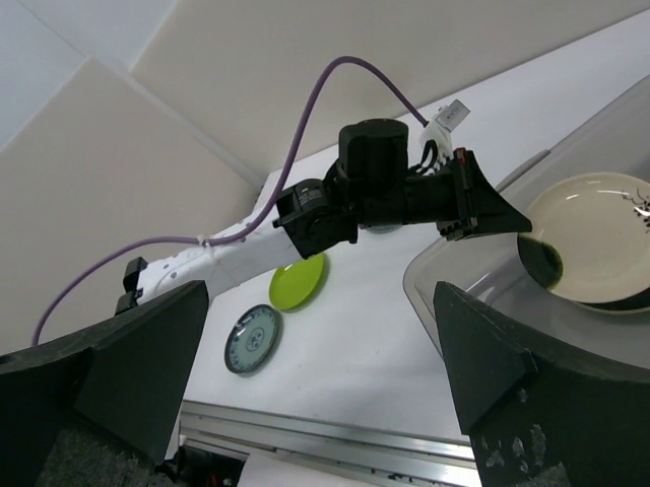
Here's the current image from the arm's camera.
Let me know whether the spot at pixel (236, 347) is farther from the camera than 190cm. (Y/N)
N
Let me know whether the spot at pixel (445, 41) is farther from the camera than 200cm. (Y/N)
N
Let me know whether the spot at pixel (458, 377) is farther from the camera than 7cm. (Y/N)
Y
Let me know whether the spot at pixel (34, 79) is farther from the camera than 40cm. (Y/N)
Y
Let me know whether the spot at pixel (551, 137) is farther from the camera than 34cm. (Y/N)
Y
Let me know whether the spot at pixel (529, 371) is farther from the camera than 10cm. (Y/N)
N
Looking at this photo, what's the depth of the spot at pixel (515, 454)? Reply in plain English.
Estimated at 8.3cm.
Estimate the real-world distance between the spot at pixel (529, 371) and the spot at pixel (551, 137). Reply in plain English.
Approximately 66.2cm.
